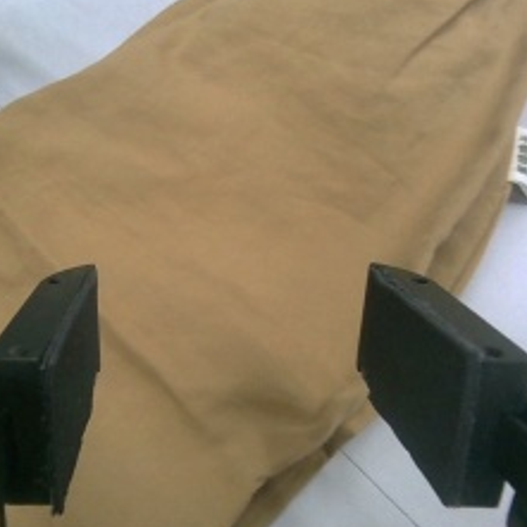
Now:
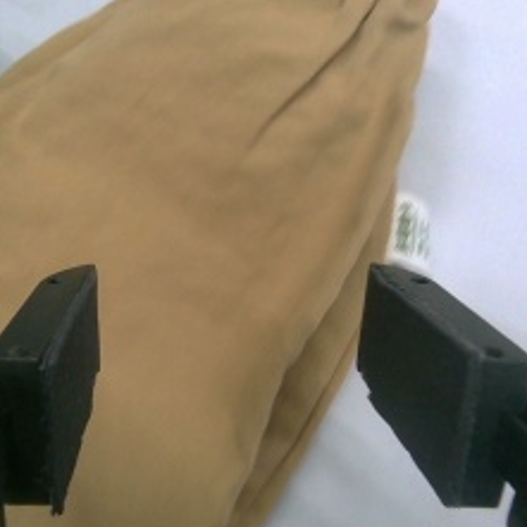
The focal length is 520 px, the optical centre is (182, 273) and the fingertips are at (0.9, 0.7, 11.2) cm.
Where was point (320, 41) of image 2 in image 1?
out of view
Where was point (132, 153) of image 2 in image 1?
[284, 79]
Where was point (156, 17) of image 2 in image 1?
out of view
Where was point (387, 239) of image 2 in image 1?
[510, 162]
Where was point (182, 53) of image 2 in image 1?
out of view
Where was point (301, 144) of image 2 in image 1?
[440, 74]
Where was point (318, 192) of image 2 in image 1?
[456, 112]
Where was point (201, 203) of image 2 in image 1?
[348, 121]
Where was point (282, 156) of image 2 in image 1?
[423, 83]
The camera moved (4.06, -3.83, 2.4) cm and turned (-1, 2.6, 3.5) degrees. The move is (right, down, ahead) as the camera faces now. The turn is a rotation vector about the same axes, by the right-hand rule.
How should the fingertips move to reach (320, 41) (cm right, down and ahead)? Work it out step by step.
Match in image 1: out of view, so can't triangulate
Depth ≈ 16.0 cm
Right of the camera = (x − centre x) × depth / focal length = (320 − 182) × 16.0 / 520 = 4.2 cm
Down from the camera = (y − centre y) × depth / focal length = (41 − 273) × 16.0 / 520 = -7.1 cm
From the fingertips = (right, down, depth) − fingertips = (4.2, -7.1, 16.0) − (0.9, 0.7, 11.2) = (3.3, -7.8, 4.8) cm
Would the fingertips close on that exact spot? no
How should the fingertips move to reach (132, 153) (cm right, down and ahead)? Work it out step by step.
Match in image 1: (284, 79)
Lens distortion: small
With the camera's turn undone = (284, 79) rotated by (1, -2.6, -3.5) degrees = (248, 65)
Parallax in x = 248 − 132 = 116 px
Pixels from centre = 248 − 182 = 66 px
Depth = (focal length × move right − pixels from centre × move ahead) / parallax = (520 × 4.06 − 66 × 2.4) / 116 = (2111.2 − 158.4) / 116 = 1952.8 / 116 = 16.8 cm
Right of the camera = (x − centre x) × depth / focal length = (132 − 182) × 16.8 / 520 = -1.6 cm
Down from the camera = (y − centre y) × depth / focal length = (153 − 273) × 16.8 / 520 = -3.9 cm
From the fingertips = (right, down, depth) − fingertips = (-1.6, -3.9, 16.8) − (0.9, 0.7, 11.2) = (-2.5, -4.6, 5.6) cm
Would the fingertips close on that exact spot? no
